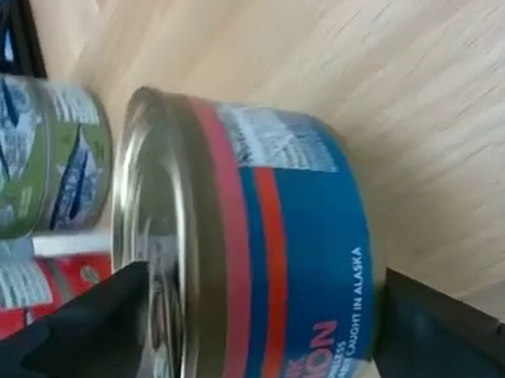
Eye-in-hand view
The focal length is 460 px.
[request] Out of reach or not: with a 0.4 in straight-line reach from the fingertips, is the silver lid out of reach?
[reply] yes
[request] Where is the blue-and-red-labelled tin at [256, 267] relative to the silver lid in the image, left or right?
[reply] right
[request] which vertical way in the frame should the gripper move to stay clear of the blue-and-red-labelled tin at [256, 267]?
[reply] down
